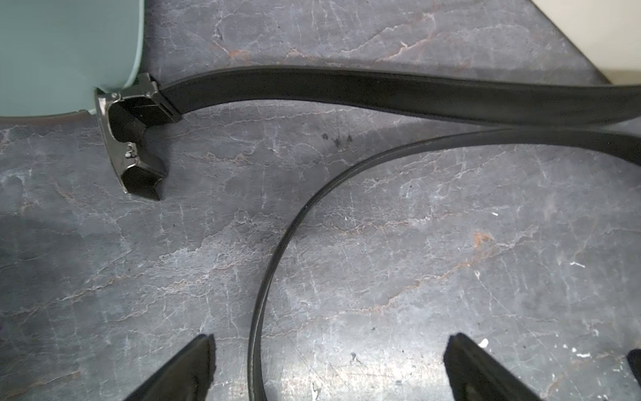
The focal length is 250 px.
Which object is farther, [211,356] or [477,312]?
[477,312]

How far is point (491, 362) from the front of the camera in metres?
0.073

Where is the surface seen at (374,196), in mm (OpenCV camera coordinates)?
(46, -3, 214)

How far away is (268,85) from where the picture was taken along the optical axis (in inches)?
8.19

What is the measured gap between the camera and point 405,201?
21.6cm

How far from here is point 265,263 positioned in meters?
0.201

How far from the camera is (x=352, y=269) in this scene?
207mm

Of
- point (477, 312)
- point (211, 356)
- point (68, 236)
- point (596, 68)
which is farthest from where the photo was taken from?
point (596, 68)

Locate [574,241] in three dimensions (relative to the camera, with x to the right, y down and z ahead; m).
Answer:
(0.237, 0.035, 0.227)

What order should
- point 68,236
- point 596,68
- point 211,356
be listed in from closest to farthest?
point 211,356 → point 68,236 → point 596,68

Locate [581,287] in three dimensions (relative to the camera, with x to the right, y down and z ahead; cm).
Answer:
(23.9, 7.5, 22.3)

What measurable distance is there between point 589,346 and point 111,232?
0.410m

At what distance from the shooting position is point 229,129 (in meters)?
0.208

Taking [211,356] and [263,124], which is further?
[263,124]

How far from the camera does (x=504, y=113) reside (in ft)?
0.705

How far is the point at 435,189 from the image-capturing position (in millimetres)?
220

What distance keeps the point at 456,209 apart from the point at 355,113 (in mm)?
119

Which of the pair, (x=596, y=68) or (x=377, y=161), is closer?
(x=377, y=161)

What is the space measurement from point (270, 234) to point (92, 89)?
0.153 m

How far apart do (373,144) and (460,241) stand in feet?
0.359

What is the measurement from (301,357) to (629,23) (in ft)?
1.219

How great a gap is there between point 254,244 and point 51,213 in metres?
0.147

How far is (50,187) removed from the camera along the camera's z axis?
19.3 cm
